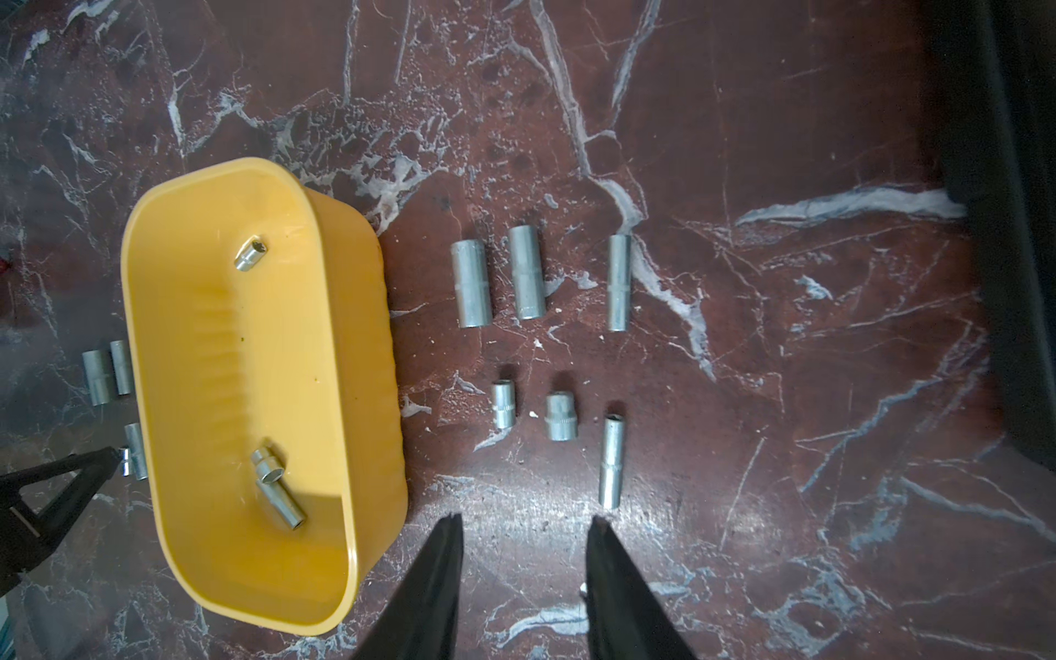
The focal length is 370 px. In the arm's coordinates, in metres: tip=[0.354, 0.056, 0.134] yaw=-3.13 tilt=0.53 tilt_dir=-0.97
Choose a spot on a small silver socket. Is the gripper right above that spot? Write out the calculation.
Small silver socket: pixel (562, 420)
Where the gripper would land: (588, 413)
Error right in the picture ≈ -0.012 m
Error up in the picture ≈ -0.001 m
Picture right, in the arm's axes = (cos(yaw), sin(yaw)) = (cos(-3.13), sin(-3.13)) = (-1.000, -0.012)
Picture up, in the arm's axes = (-sin(yaw), cos(yaw)) = (0.012, -1.000)
Move = error right × picture right + error up × picture up = -0.012 × (-1.000, -0.012) + (-0.001) × (0.012, -1.000) = (0.012, 0.001) m
Goal = tip + move = (0.354, 0.056) + (0.012, 0.001) = (0.366, 0.057) m
Length of the move = √(0.012² + 0.001²) = 0.012 m
Lined up (within 0.02 m)? 0.012 < 0.02, so yes
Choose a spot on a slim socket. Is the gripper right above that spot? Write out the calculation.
Slim socket: pixel (467, 251)
Where the gripper would land: (588, 413)
Error right in the picture ≈ -0.066 m
Error up in the picture ≈ 0.086 m
Picture right, in the arm's axes = (cos(yaw), sin(yaw)) = (cos(-3.13), sin(-3.13)) = (-1.000, -0.012)
Picture up, in the arm's axes = (-sin(yaw), cos(yaw)) = (0.012, -1.000)
Move = error right × picture right + error up × picture up = -0.066 × (-1.000, -0.012) + 0.086 × (0.012, -1.000) = (0.067, -0.085) m
Goal = tip + move = (0.354, 0.056) + (0.067, -0.085) = (0.421, -0.029) m
Length of the move = √(0.067² + (-0.085)²) = 0.108 m
Lined up (within 0.02 m)? 0.108 ≥ 0.02, so no
